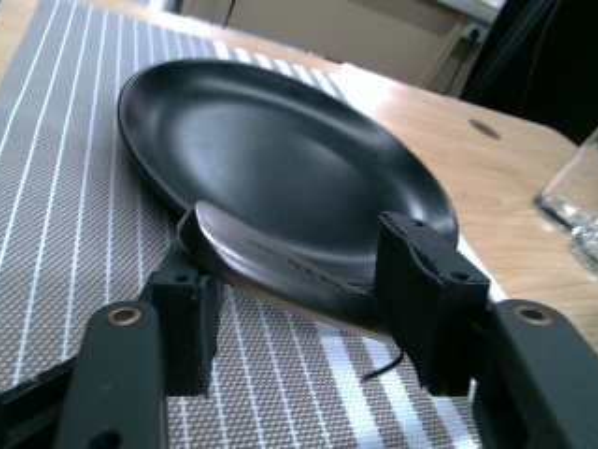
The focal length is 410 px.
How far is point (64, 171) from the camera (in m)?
0.20
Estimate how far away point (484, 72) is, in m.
1.52
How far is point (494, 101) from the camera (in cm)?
152.9
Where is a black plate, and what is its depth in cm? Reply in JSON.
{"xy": [243, 141], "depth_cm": 26.8}
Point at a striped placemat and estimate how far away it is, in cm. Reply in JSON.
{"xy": [51, 231], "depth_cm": 17.0}
